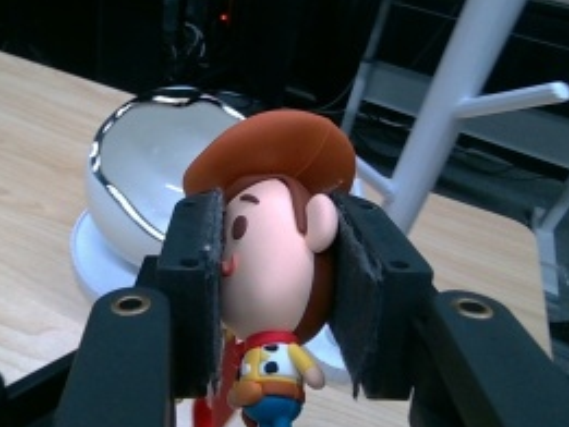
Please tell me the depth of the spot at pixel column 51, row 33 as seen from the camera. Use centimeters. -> Roughly 149.9 centimeters from the viewpoint.
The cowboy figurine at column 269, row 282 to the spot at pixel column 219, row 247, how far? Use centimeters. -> It comes to 1.2 centimeters.
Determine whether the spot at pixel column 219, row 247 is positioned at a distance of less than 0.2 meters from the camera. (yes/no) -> yes
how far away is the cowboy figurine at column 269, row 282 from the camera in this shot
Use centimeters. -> It's 9.0 centimeters away.
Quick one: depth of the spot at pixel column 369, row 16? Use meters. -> About 1.878 meters.
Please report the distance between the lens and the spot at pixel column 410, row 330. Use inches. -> I'd estimate 3.1 inches.
